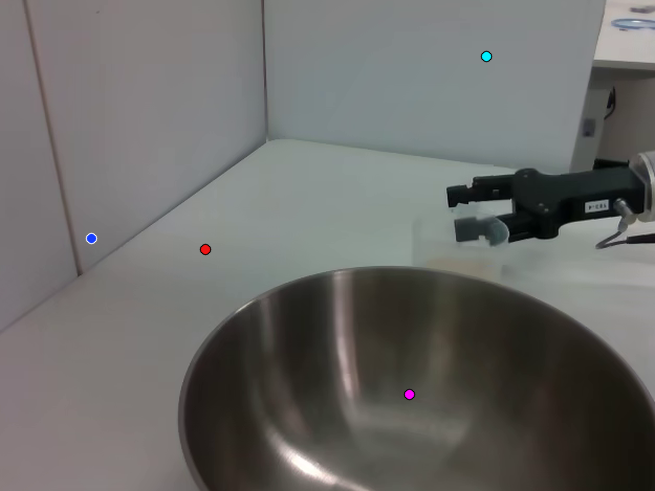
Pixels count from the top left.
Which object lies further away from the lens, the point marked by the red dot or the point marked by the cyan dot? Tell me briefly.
The point marked by the cyan dot is deeper.
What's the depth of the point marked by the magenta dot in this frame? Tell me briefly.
Roughly 411 millimeters from the viewpoint.
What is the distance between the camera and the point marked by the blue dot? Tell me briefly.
Close to 569 millimeters.
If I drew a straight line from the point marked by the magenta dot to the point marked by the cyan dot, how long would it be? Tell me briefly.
About 481 millimeters.
